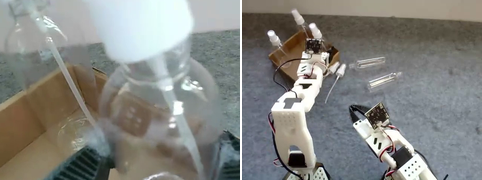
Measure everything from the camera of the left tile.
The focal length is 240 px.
Q: Camera-to-spot at pixel (222, 178) range? Measure in cm. Just the number.
A: 8.3
Q: Camera-to-cardboard box at (8, 144) range? Measure in cm. Just the number.
A: 17.3
Q: Camera-to-spot at pixel (221, 86) range? Measure in cm. Just the number.
A: 19.1
